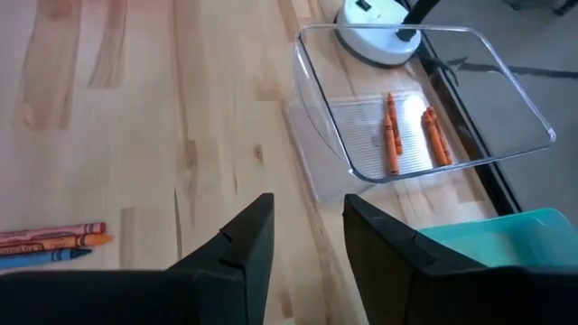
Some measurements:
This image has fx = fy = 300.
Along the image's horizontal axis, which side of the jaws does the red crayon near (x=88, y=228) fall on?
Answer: left
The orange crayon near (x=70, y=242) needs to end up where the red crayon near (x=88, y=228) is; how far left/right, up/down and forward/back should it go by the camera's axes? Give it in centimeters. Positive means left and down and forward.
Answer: (-0.9, -0.9, +0.8)
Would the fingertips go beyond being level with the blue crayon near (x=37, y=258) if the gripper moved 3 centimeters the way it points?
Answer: Nope
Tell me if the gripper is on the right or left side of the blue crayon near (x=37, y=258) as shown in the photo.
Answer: right
